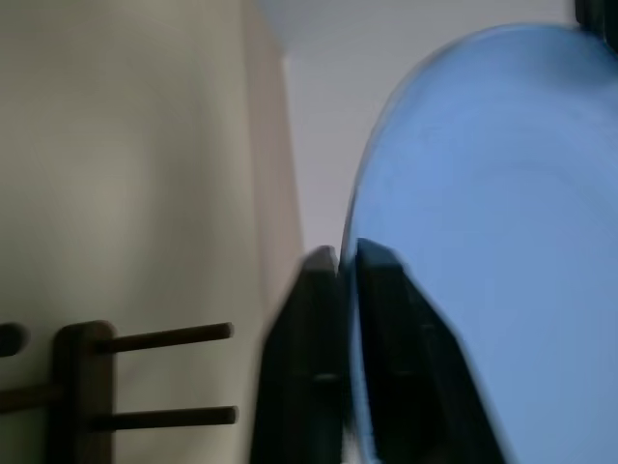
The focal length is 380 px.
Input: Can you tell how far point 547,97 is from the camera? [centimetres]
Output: 14.9 cm
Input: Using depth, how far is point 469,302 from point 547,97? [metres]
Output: 0.091 m
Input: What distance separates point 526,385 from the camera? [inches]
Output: 4.9 in
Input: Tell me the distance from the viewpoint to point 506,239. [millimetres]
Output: 135 mm
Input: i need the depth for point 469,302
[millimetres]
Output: 123 mm
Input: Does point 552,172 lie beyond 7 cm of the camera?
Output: Yes
